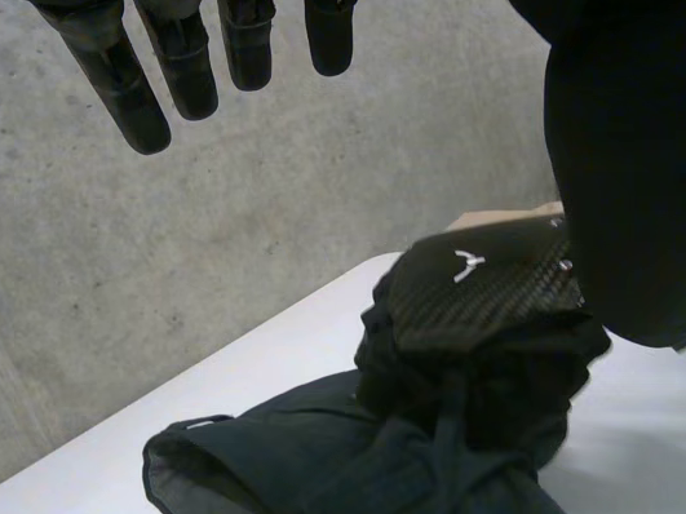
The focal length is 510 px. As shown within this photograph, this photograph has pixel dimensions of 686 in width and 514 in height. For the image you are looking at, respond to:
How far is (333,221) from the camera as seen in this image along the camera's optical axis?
97.1 centimetres

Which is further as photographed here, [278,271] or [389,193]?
[389,193]

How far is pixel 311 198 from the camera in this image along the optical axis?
0.938 metres

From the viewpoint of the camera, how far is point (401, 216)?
1.107 m

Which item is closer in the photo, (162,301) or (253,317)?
(162,301)

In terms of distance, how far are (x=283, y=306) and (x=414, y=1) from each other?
782 millimetres

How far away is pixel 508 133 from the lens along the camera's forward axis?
4.739 feet

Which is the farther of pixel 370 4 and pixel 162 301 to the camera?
pixel 370 4

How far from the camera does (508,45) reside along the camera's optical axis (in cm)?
146.8

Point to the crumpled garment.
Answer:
(358,493)

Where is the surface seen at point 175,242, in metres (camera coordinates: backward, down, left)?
(-0.752, -0.022, 0.249)

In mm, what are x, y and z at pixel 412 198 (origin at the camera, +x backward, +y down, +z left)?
(-1138, -131, -156)

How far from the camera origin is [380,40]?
42.75 inches

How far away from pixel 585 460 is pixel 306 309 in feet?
1.841

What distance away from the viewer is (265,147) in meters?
0.871

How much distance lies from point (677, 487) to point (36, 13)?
0.810 meters

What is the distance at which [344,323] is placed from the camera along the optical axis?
0.716 metres

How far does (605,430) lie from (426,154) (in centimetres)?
90.9
